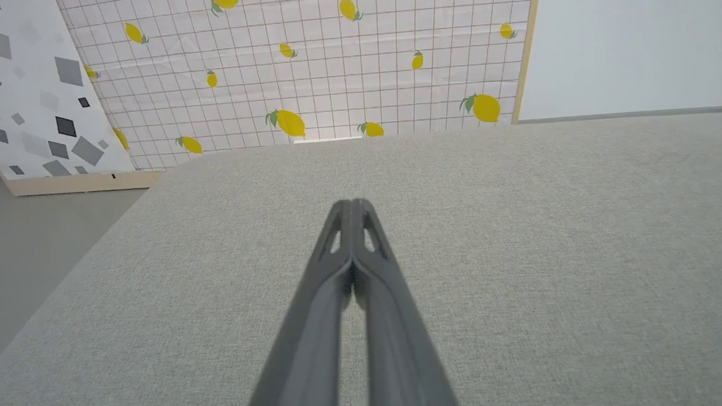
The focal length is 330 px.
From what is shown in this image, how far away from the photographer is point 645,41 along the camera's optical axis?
105.1 centimetres

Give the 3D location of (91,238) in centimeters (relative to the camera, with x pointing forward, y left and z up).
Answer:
(94.6, 82.4, -10.9)

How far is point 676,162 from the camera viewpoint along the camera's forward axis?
1.244 ft

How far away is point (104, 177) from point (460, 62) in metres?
1.252

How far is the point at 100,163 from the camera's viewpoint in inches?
42.38

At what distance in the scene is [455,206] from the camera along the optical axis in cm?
33.6

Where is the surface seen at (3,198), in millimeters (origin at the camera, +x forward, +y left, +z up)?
(1186, 1438, 11)

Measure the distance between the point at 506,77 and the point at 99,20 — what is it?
114.2cm

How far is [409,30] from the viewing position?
0.866m

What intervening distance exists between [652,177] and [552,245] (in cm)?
17.2

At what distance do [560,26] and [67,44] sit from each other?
1473 millimetres

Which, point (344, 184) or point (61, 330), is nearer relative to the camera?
point (61, 330)

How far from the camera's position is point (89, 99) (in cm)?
94.1

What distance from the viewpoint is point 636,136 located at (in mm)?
444

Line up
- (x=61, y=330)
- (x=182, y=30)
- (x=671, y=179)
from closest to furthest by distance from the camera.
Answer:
(x=61, y=330)
(x=671, y=179)
(x=182, y=30)

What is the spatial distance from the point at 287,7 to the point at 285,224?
2.385 ft

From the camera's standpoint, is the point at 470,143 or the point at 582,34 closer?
the point at 470,143

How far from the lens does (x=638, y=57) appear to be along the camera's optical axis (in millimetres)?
1082

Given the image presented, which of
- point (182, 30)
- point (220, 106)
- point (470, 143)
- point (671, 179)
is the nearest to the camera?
point (671, 179)

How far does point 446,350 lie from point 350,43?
0.848 metres

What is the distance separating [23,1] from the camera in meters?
0.771

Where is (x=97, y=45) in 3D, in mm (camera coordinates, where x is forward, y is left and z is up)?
(853, 752, 449)

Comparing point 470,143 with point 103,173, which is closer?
point 470,143
